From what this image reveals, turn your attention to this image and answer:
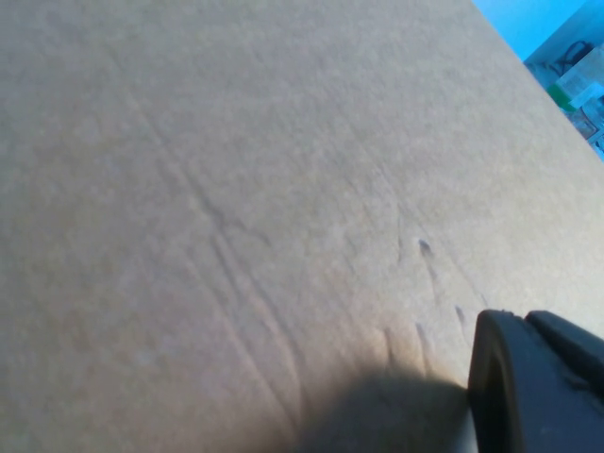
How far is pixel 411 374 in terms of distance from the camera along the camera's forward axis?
0.397 feet

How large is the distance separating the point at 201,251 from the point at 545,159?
14.5 cm

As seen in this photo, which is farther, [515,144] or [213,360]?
[515,144]

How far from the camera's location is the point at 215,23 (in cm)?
14.9

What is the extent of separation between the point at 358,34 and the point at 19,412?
5.80 inches

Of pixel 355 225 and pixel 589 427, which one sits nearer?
pixel 589 427

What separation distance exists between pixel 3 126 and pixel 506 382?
0.312 feet

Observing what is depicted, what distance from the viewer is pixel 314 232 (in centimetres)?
12.7

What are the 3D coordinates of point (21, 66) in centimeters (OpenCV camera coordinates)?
(-5.4, -3.2, 11.1)

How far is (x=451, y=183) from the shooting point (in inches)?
6.49

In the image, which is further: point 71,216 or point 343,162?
point 343,162

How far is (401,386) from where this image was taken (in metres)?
0.118

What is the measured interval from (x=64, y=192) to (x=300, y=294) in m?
0.048

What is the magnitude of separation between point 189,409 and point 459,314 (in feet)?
0.235

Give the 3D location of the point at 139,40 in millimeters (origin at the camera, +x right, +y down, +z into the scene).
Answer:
(-37, -44, 131)

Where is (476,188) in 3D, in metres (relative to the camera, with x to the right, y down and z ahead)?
(0.051, -0.013, 0.170)

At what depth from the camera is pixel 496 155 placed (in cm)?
18.8

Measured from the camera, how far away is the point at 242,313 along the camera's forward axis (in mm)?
107

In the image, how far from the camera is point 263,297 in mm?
112

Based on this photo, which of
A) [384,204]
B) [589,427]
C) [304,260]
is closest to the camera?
[589,427]

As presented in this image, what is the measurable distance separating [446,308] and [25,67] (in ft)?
0.340

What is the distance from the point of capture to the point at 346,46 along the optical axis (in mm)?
176

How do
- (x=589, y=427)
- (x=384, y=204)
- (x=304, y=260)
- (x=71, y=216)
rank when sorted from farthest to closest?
(x=384, y=204)
(x=304, y=260)
(x=71, y=216)
(x=589, y=427)
